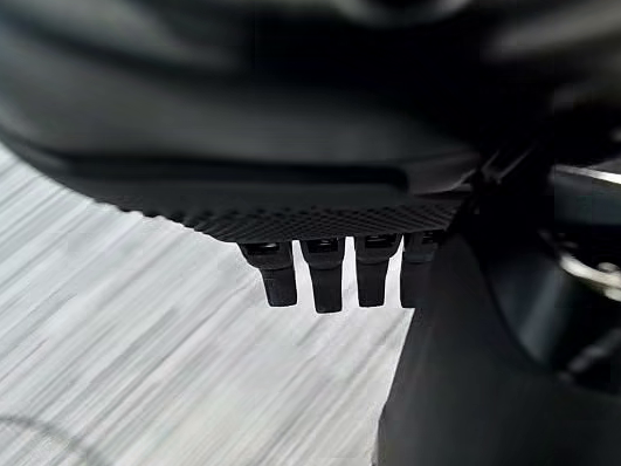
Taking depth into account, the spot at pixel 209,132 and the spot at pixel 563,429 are 7 cm apart.
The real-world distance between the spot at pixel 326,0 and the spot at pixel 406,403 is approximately 8 cm.
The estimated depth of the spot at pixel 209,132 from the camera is 6 cm.
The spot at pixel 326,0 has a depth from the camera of 4 cm.
